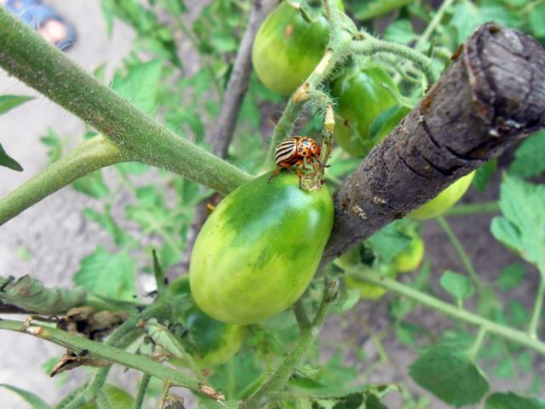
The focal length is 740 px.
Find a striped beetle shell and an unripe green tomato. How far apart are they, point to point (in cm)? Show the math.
Striped beetle shell: at (295, 150), depth ≈ 18.1 cm
Unripe green tomato: at (259, 249), depth ≈ 17.7 cm
Gap in the image plane ≈ 2.6 cm
Depth gap = 18.1 − 17.7 = 0.4 cm
Distance = √(gap in the image plane² + depth gap²) = √(2.6² + 0.4²) = 2.6 cm
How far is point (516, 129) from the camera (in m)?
0.14
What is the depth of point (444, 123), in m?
0.14
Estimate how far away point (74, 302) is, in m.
0.20
